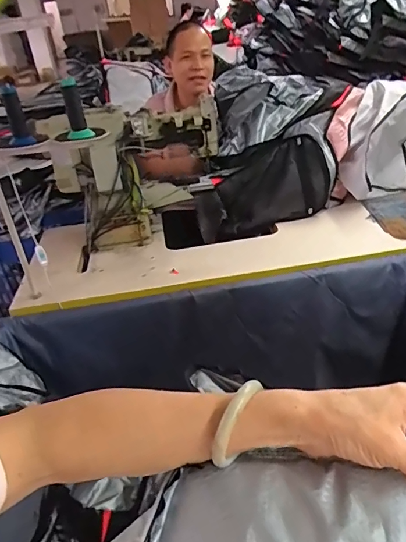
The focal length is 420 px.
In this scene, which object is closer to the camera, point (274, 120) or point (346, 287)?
point (346, 287)

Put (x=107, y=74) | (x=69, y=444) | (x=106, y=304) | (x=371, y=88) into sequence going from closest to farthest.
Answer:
(x=69, y=444), (x=106, y=304), (x=371, y=88), (x=107, y=74)

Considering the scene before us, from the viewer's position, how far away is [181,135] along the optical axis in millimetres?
1262

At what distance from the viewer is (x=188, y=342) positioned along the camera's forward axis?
48.10 inches

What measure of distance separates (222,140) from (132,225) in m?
0.395

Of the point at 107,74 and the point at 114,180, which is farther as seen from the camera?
the point at 107,74

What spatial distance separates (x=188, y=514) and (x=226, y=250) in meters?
1.042

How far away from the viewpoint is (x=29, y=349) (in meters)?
1.126

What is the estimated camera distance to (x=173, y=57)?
1457 mm

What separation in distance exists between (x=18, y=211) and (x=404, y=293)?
1188mm

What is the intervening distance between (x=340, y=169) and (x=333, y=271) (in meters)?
0.374

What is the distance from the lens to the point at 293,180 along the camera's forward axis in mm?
1352

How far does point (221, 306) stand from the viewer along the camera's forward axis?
116.5 centimetres

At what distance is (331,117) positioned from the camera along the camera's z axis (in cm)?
132.2

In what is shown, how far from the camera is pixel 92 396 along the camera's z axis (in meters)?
0.340

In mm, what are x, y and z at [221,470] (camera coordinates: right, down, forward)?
(15, 158, 332)

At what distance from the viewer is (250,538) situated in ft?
0.964

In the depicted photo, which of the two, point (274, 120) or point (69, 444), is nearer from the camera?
point (69, 444)

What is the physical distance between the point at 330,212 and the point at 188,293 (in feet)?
1.936

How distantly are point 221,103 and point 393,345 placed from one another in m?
0.866

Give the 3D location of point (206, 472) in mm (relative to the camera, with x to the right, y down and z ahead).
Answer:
(3, 160, 335)

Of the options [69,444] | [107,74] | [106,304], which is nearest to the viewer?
[69,444]

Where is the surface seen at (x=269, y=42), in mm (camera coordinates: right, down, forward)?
(323, -1107, 2033)
